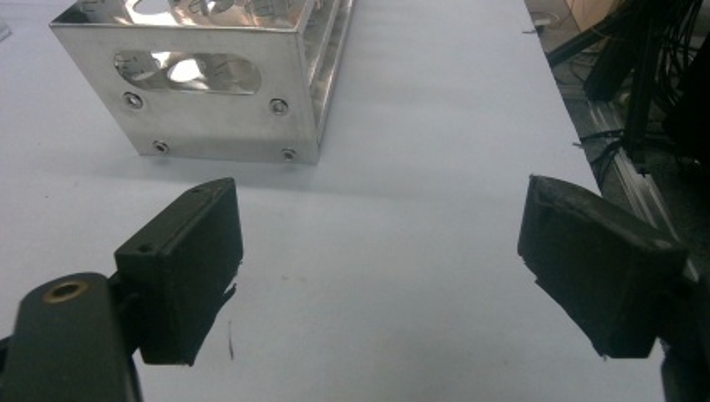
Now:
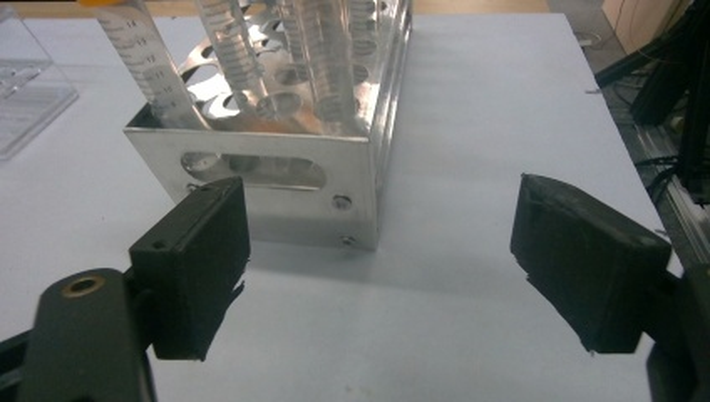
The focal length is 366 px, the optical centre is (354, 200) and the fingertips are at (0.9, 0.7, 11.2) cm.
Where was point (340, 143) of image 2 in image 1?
[270, 34]
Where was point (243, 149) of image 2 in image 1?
[176, 46]
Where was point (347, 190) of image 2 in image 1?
[282, 91]
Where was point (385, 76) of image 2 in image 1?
out of view
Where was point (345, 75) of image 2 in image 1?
out of view
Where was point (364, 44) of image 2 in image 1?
out of view
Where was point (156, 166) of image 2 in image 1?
[88, 69]
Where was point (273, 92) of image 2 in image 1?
out of view
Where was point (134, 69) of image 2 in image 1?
out of view
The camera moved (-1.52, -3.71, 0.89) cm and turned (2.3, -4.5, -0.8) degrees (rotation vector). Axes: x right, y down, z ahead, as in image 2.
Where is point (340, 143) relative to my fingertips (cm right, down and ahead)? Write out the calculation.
Match in image 1: (270, 34)
Lens distortion: small
With the camera's turn undone = (270, 34) rotated by (-2.3, 4.5, 0.8) degrees = (303, 53)
Disparity in y = 53 - 143 = -90 px
Pixels from centre = 53 - 200 = -147 px
Depth = (focal length * move down - pixels from centre * move ahead) / disparity = (366 * (-3.71) - (-147) * 0.89) / (-90) = (-1357.86 - (-130.83)) / (-90) = -1227.03 / (-90) = 13.6 cm
Right of the camera = (x - centre x) * depth / focal length = (340 - 354) * 13.6 / 366 = -0.5 cm
Down from the camera = (y - centre y) * depth / focal length = (143 - 200) * 13.6 / 366 = -2.1 cm
Offset = (right, down, depth) - fingertips = (-0.5, -2.1, 13.6) - (0.9, 0.7, 11.2) = (-1.4, -2.8, 2.4) cm
Would closing now pinch that exact spot? no
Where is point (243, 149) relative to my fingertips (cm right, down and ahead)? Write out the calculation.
Match in image 1: (176, 46)
Lens distortion: small
With the camera's turn undone = (176, 46) rotated by (-2.3, 4.5, 0.8) degrees = (215, 66)
Disparity in y = 66 - 149 = -83 px
Pixels from centre = 66 - 200 = -134 px
Depth = (focal length * move down - pixels from centre * move ahead) / disparity = (366 * (-3.71) - (-134) * 0.89) / (-83) = (-1357.86 - (-119.26)) / (-83) = -1238.6 / (-83) = 14.9 cm
Right of the camera = (x - centre x) * depth / focal length = (243 - 354) * 14.9 / 366 = -4.5 cm
Down from the camera = (y - centre y) * depth / focal length = (149 - 200) * 14.9 / 366 = -2.1 cm
Offset = (right, down, depth) - fingertips = (-4.5, -2.1, 14.9) - (0.9, 0.7, 11.2) = (-5.4, -2.8, 3.7) cm
Would closing now pinch that exact spot? no
